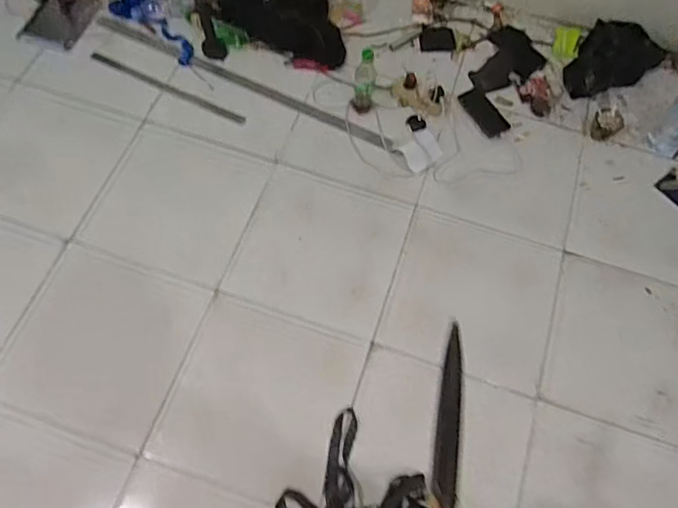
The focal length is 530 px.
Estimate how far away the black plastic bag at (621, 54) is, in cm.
157.2
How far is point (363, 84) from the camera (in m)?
1.401
